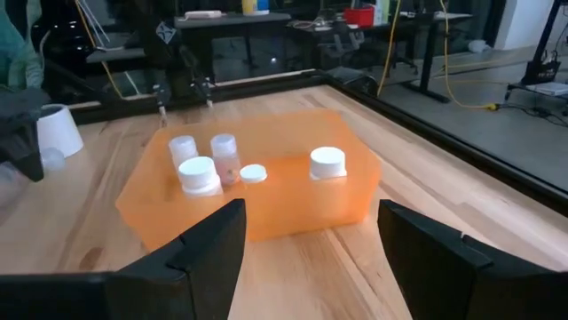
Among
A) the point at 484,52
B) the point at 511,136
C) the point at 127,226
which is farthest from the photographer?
the point at 484,52

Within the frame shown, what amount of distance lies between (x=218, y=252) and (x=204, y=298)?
0.01m

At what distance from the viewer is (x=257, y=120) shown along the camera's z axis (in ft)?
1.37

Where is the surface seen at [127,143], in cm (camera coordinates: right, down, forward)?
(-30.0, -3.3, 53.0)

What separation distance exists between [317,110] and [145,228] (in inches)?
10.76

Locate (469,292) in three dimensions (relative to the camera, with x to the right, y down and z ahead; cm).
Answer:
(3.8, 2.8, 6.0)

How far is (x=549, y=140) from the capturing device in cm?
215.9

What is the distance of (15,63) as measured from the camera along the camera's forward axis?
416 mm

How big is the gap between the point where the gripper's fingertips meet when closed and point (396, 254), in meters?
0.03

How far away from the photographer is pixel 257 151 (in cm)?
43.6

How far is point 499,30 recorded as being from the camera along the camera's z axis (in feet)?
13.34

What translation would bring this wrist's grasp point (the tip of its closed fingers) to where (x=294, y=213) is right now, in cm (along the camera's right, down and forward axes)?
(-0.5, 3.3, 17.6)

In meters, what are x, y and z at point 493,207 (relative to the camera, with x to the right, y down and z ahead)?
(0.228, 0.052, 0.318)

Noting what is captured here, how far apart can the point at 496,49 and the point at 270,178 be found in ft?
17.98

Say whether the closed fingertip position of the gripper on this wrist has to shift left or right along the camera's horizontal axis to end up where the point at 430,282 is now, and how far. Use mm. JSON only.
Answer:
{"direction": "right", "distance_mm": 26}

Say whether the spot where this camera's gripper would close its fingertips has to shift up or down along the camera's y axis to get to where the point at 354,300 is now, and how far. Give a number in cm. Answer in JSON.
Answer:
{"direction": "down", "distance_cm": 9.5}

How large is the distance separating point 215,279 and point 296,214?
0.22 m

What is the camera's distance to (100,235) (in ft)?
1.05

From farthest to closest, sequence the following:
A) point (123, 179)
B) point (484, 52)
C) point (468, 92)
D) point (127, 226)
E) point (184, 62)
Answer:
1. point (484, 52)
2. point (468, 92)
3. point (184, 62)
4. point (123, 179)
5. point (127, 226)

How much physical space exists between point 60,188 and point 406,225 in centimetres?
48.7

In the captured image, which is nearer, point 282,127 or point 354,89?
point 282,127

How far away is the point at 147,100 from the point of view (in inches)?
27.71

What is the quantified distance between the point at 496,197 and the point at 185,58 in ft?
2.04

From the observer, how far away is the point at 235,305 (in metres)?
0.24

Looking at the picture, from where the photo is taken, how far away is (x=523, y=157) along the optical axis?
1.98m

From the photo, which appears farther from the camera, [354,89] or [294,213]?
[354,89]

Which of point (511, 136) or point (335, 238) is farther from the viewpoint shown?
point (511, 136)
